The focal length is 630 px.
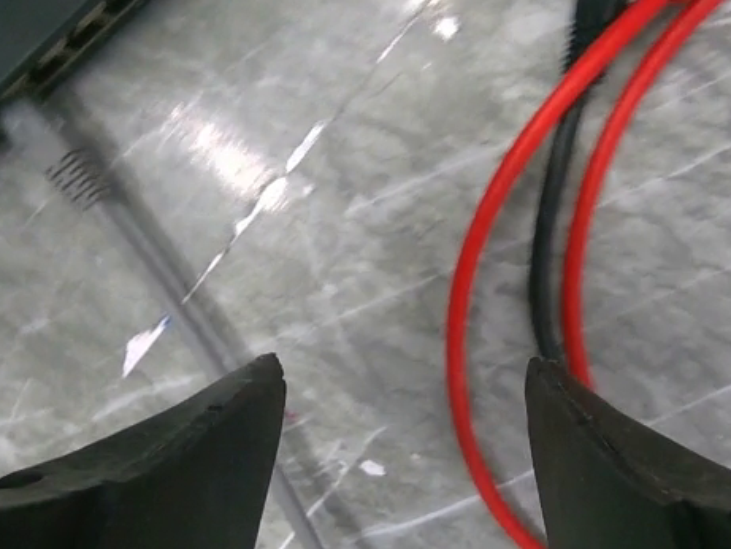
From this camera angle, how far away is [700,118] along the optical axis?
17.1 centimetres

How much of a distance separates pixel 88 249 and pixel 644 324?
17.7cm

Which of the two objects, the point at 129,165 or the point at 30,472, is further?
the point at 129,165

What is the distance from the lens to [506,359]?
7.75 inches

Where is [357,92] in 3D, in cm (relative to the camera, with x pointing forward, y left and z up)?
(18.2, 0.2, 5.2)

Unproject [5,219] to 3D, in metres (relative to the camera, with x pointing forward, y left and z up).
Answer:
(0.206, 0.112, 0.017)

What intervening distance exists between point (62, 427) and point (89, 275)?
2.29 inches

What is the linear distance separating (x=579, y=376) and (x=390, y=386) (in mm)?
61

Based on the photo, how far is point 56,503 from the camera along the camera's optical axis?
0.212 feet

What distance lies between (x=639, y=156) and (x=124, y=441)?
15.3 centimetres

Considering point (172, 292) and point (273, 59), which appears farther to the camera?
point (172, 292)

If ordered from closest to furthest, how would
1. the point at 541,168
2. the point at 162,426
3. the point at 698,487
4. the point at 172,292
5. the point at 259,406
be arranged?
the point at 698,487 < the point at 162,426 < the point at 259,406 < the point at 541,168 < the point at 172,292

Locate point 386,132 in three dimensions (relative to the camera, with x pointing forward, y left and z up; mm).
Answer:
(184, -6, 41)

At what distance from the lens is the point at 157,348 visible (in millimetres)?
212

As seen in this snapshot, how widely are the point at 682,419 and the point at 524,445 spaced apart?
0.173 ft

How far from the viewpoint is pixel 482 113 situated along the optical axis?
178mm

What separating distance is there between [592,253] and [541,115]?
5.0cm

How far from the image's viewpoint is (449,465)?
20.9cm

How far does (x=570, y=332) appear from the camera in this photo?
18.8 cm

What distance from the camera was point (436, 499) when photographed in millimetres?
213

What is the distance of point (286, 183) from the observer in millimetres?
191

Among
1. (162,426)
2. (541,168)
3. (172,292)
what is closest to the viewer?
(162,426)
